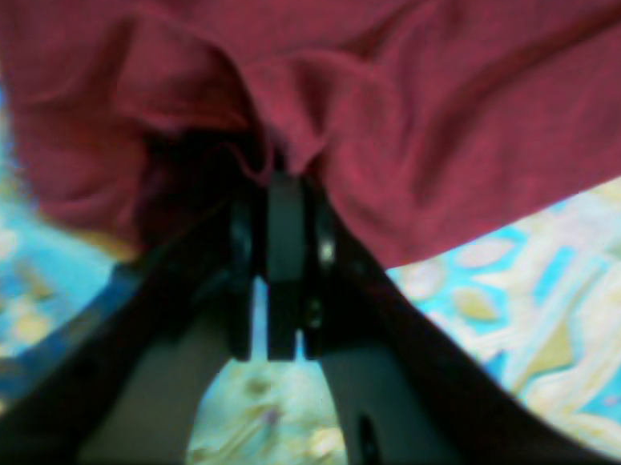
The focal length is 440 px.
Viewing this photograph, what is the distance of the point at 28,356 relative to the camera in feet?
0.43

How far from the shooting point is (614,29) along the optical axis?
124mm

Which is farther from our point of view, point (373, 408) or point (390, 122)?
point (390, 122)

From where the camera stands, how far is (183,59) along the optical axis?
0.12m

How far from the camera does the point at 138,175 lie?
0.12 meters

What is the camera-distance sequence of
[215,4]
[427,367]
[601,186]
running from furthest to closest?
[601,186]
[215,4]
[427,367]

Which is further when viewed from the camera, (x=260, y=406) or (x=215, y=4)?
(x=260, y=406)

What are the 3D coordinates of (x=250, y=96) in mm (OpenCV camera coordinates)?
(-17, -37, 117)

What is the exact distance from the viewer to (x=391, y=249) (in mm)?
132

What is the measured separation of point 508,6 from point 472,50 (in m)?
0.01

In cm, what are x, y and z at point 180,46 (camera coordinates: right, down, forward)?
(-3.5, -5.0, 11.4)

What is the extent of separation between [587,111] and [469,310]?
67 millimetres

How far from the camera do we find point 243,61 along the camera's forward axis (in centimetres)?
11.6

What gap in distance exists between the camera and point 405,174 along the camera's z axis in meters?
0.13

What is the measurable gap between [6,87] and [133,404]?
102 millimetres

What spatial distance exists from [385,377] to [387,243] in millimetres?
66

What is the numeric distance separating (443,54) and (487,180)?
3.8 cm

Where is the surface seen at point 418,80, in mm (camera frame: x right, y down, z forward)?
(30, -42, 123)

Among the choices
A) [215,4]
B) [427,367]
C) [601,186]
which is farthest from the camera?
[601,186]

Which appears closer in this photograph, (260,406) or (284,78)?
(284,78)

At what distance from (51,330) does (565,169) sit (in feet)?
0.53

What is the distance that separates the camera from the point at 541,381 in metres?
0.15

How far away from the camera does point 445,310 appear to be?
14.3 centimetres
